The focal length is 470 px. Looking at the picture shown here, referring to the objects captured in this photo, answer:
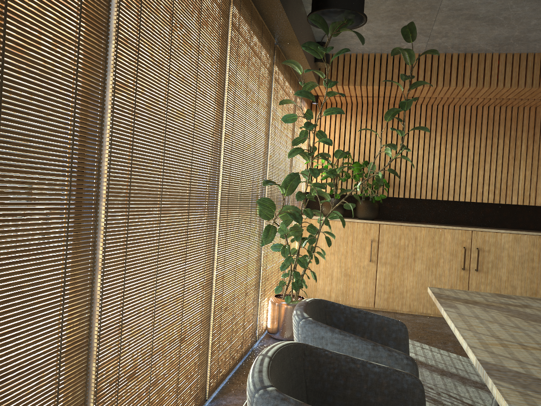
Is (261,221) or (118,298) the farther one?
(261,221)

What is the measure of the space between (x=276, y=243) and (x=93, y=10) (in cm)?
342

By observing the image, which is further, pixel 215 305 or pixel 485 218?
pixel 485 218

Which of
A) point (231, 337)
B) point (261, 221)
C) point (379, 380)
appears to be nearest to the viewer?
point (379, 380)

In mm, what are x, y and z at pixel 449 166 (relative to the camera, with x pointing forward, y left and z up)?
(7238, -2771, 559)

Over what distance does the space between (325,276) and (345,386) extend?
16.3ft

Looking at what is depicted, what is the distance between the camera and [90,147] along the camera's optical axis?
5.84 ft

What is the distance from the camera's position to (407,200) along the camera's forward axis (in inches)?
290

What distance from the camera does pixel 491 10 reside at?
15.2ft

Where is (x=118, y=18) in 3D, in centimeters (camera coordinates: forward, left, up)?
(191, 62, 75)

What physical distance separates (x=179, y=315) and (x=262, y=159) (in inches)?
83.2

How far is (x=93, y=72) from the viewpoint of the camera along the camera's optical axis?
1766 mm

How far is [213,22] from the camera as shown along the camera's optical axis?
9.74ft

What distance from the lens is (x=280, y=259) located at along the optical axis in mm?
5780

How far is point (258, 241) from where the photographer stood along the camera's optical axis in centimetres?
457

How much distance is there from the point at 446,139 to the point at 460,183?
0.73m

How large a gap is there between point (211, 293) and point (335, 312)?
936 mm

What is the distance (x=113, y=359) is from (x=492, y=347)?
1.64 m

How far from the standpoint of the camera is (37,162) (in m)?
1.50

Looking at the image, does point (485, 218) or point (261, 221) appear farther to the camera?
point (485, 218)

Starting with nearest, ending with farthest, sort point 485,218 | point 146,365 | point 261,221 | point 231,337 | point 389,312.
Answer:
1. point 146,365
2. point 231,337
3. point 261,221
4. point 389,312
5. point 485,218

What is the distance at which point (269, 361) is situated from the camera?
5.34 feet

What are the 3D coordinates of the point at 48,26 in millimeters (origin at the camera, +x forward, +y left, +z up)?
(1516, 717, 570)
